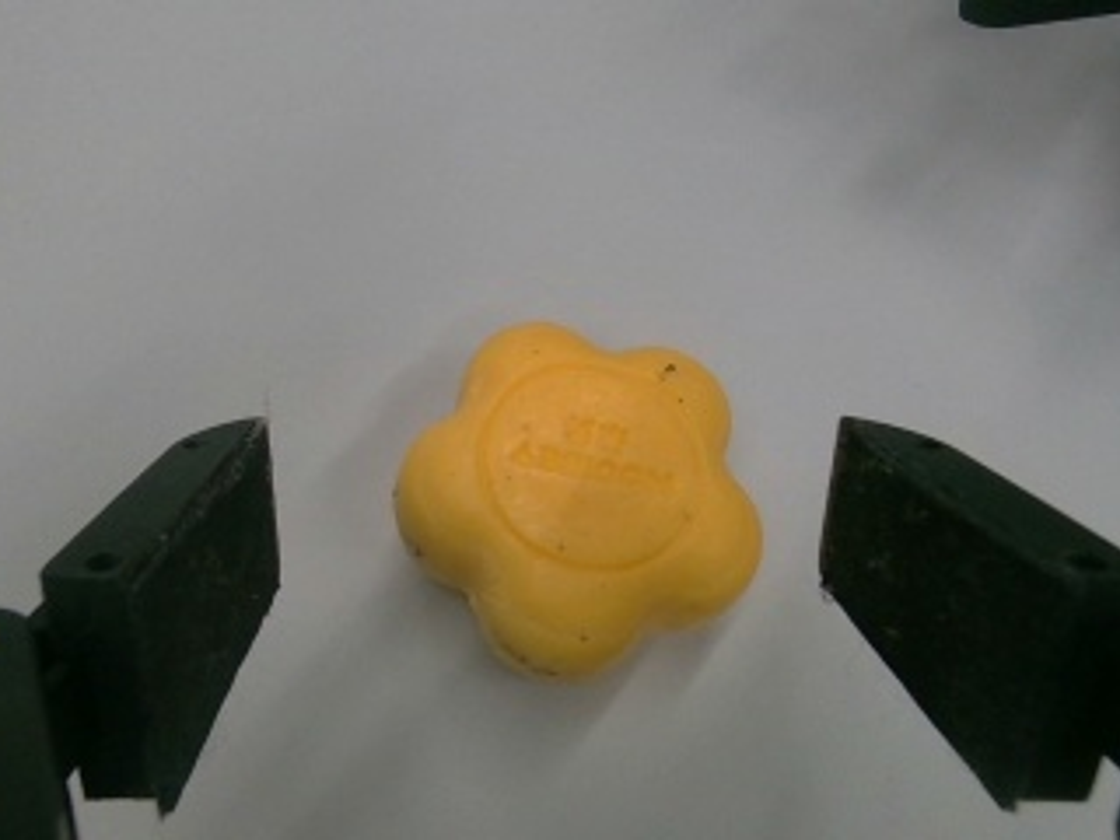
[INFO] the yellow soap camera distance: 12.3cm.
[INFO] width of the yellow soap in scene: 6.0cm.
